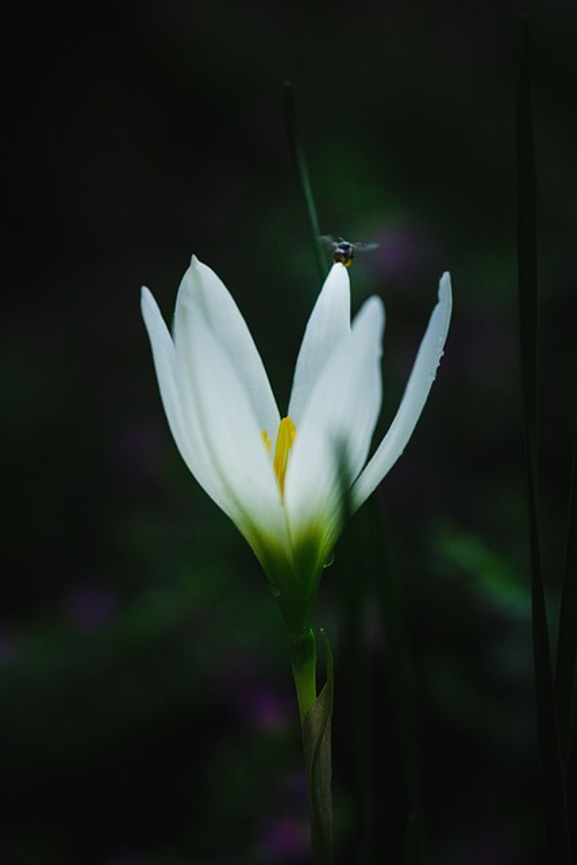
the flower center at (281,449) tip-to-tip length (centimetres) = 1.1
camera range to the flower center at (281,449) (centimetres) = 23.6
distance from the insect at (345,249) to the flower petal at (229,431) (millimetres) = 53
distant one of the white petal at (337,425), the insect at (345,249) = insect
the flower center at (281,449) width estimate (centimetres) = 0.3
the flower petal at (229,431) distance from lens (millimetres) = 212
